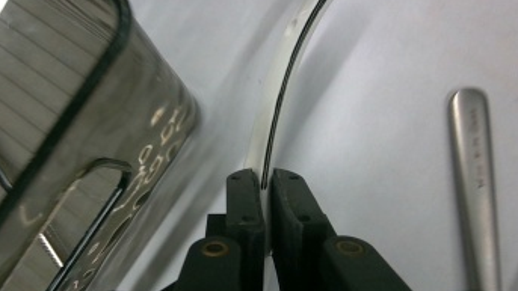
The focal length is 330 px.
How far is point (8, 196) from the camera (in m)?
0.06
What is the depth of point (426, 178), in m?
0.13
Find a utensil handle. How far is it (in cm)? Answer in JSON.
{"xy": [476, 189], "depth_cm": 12.3}
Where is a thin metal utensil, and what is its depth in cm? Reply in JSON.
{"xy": [278, 89], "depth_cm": 13.3}
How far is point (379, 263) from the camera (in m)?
0.07
